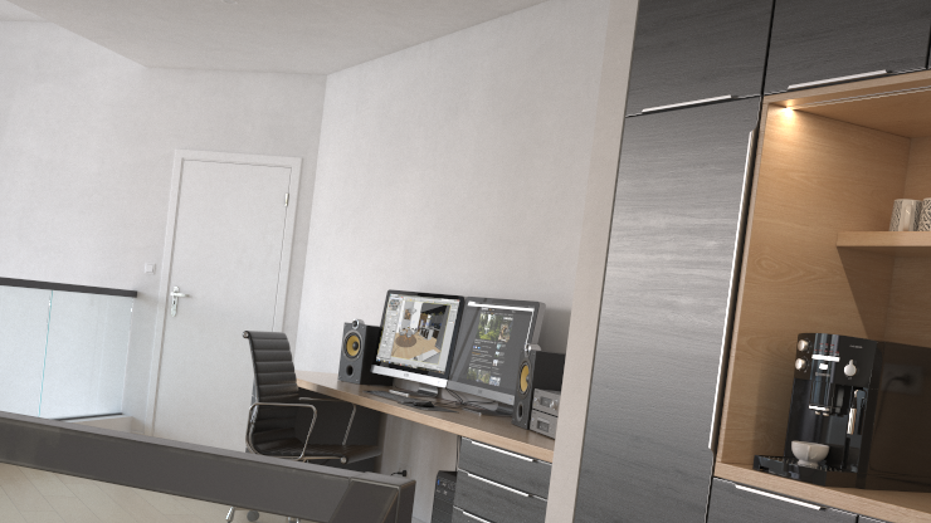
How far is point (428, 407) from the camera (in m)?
5.099
